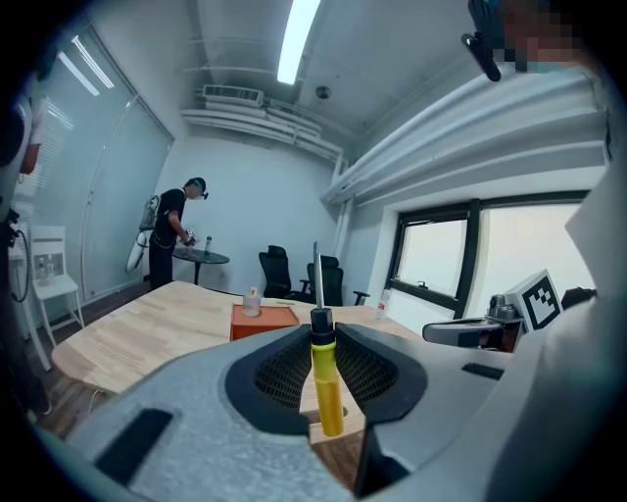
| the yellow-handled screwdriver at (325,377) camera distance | 8.8 centimeters |
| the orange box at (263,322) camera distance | 46.0 centimeters |
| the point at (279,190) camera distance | 226.7 centimeters |
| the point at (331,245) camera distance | 258.8 centimeters |
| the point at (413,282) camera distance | 142.5 centimeters |
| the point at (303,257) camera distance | 244.9 centimeters |
